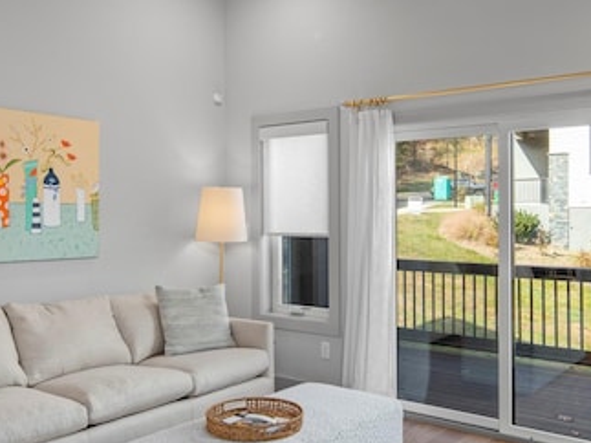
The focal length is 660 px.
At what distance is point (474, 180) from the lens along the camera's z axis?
170 inches

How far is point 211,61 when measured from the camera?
529 cm

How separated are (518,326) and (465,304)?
1.22 feet

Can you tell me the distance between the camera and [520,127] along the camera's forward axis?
4.11 metres

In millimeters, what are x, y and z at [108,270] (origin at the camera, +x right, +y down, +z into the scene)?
(-1279, 333, 4466)

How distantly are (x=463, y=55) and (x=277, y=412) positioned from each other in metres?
2.62

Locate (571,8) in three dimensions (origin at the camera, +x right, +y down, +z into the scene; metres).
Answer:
(1.59, -1.23, 3.92)

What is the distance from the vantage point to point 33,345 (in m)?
3.63

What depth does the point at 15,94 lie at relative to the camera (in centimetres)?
395

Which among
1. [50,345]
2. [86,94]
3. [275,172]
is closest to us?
[50,345]

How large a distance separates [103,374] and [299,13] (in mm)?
2977

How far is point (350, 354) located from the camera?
15.2 ft

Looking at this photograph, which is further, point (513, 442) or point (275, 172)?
point (275, 172)

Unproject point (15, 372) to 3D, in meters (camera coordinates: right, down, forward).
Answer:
(-1.51, 0.81, 3.48)

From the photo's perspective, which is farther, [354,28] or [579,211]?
[354,28]

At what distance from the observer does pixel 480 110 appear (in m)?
4.22

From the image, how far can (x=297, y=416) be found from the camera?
2.80m

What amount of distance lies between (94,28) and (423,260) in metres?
2.71

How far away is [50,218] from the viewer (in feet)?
13.4

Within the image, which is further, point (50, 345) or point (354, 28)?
point (354, 28)

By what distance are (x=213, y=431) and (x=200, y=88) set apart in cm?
316

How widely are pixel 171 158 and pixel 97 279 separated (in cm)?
109

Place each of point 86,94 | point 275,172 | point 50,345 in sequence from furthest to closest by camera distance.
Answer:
point 275,172, point 86,94, point 50,345
